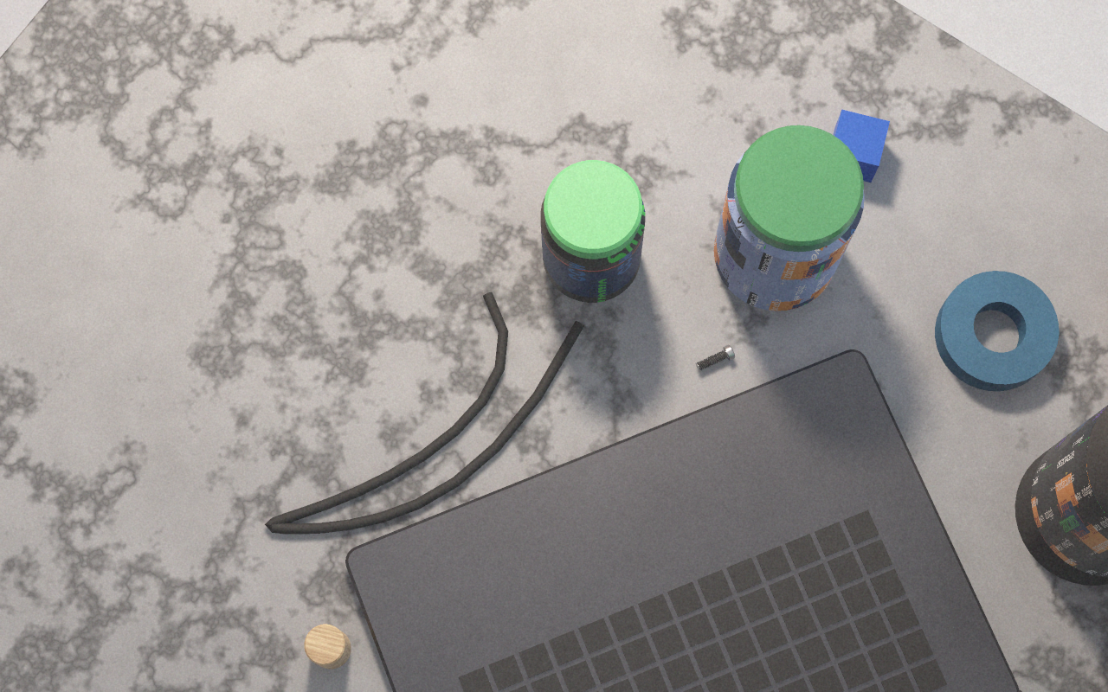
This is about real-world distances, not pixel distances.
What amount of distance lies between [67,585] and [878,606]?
0.485 meters

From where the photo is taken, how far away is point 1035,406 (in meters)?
1.087

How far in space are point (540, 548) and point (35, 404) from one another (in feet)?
1.069

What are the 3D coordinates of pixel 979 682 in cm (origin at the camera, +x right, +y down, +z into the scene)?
(24.8, 19.6, 103.4)

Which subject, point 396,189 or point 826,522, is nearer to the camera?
point 826,522

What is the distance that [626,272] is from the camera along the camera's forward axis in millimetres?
1066

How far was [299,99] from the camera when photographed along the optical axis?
1.144 metres

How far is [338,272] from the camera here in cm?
111.4

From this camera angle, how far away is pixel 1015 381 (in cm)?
107.2

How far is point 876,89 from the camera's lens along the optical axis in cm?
114.0

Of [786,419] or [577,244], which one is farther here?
[786,419]

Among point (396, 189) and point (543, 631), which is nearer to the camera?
point (543, 631)

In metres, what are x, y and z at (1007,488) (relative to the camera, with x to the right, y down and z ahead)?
(0.275, 0.086, 1.075)

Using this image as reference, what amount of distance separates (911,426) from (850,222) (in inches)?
6.50

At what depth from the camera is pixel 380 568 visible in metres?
1.055

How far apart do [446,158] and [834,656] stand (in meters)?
0.393

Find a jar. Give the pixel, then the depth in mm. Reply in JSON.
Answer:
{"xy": [788, 217], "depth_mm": 982}

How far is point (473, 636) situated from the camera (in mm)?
1045
